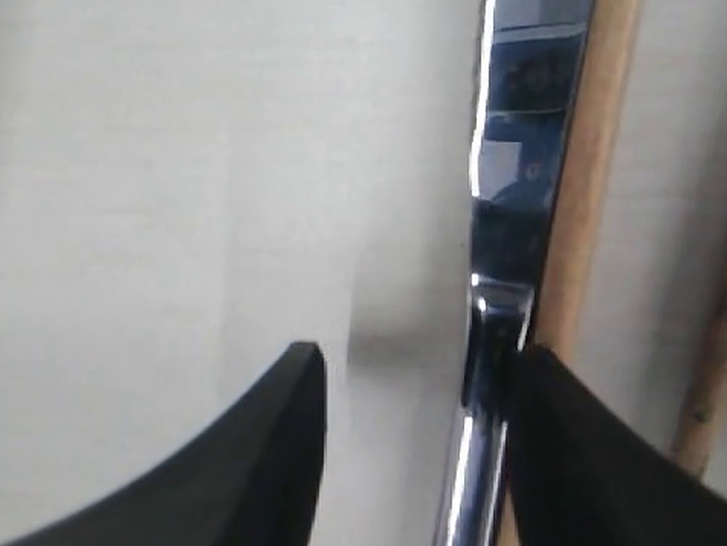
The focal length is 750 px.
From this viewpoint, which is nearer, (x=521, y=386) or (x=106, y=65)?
(x=521, y=386)

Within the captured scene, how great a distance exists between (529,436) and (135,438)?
84 mm

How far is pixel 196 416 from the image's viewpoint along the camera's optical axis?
0.149 metres

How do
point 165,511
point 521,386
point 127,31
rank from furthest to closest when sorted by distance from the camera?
point 127,31, point 521,386, point 165,511

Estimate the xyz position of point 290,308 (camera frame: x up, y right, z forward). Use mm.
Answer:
(-6, -13, 138)

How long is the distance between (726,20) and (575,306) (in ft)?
0.161

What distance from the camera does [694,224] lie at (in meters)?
0.117

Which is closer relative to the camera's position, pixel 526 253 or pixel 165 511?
pixel 165 511

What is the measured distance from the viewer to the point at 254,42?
0.127 meters

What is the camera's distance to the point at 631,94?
0.114 meters

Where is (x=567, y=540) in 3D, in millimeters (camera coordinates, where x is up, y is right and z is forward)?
(-29, 23, 86)

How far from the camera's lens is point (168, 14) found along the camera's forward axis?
130mm

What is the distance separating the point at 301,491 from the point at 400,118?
0.197ft

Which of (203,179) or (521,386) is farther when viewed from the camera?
(203,179)

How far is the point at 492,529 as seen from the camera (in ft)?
0.437

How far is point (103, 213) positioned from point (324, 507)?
69mm

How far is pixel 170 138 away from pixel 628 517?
99mm

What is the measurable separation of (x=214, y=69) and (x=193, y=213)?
2.6 centimetres

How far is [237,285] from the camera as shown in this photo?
0.459 ft

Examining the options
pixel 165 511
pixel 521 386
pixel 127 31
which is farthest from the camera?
pixel 127 31

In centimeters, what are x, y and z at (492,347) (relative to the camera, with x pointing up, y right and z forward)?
(-1.2, 2.1, 12.5)

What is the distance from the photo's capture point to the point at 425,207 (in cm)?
12.7

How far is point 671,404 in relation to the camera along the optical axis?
125 millimetres
